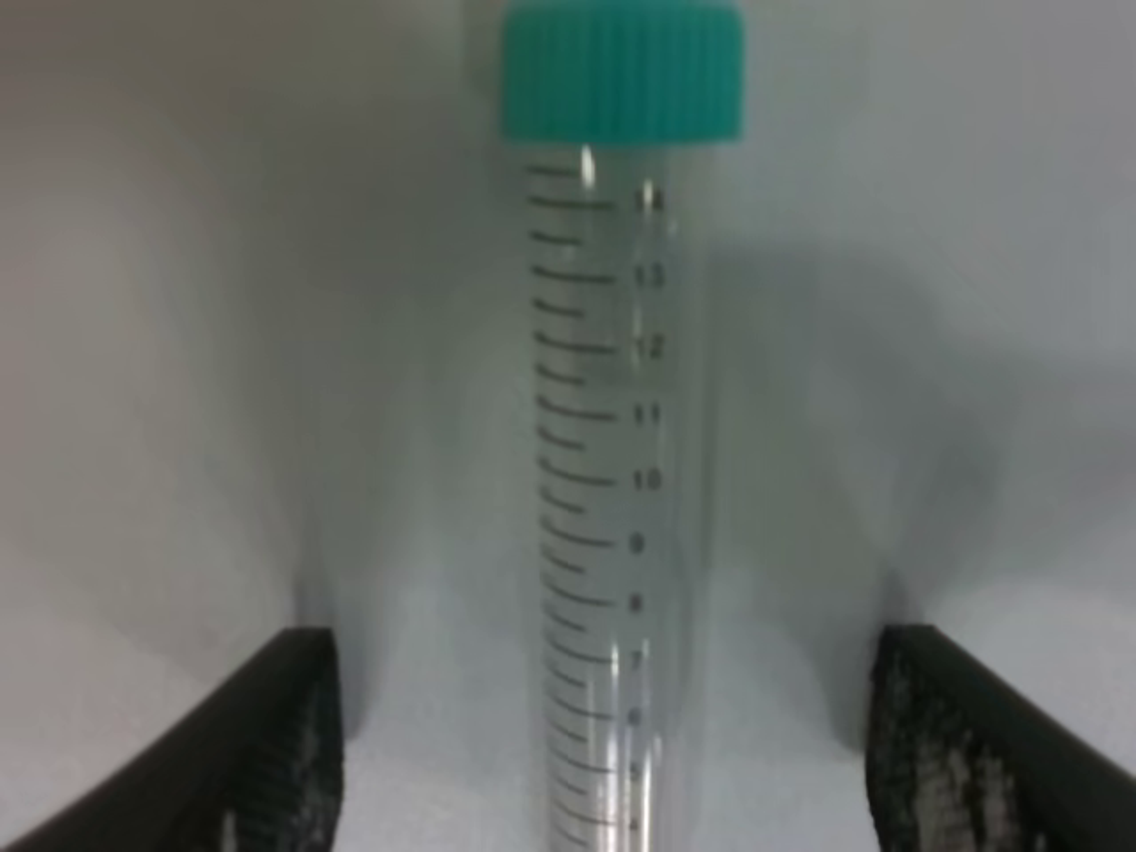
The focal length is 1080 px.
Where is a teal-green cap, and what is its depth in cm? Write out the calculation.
Pixel: (597, 71)
Edges: (503, 72), (742, 72)
Size in pixels = 742 − 503 = 239 px
Real size ≈ 2.3 cm
Distance from the camera = focal length × real size / size in pixels = 1080 × 2.3 / 239 = 10.4 cm
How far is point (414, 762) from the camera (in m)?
0.130
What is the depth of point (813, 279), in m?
0.115
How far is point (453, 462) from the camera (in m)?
0.120
